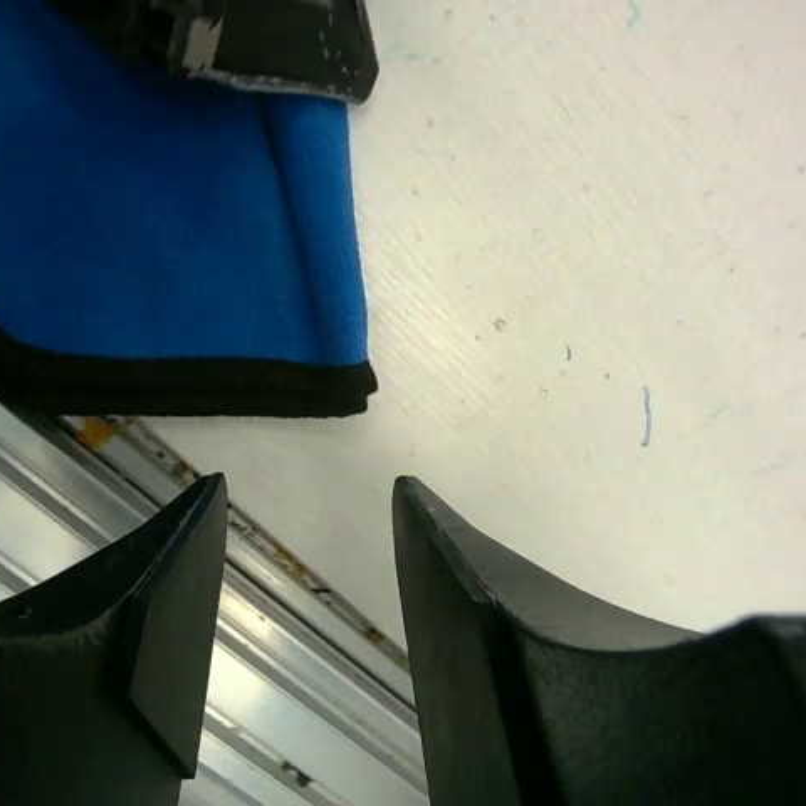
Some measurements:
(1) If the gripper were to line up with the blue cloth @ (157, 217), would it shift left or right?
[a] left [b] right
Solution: a
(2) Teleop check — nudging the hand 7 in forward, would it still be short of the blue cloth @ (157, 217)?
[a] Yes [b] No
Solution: b
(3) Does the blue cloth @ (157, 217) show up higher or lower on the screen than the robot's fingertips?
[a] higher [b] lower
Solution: a
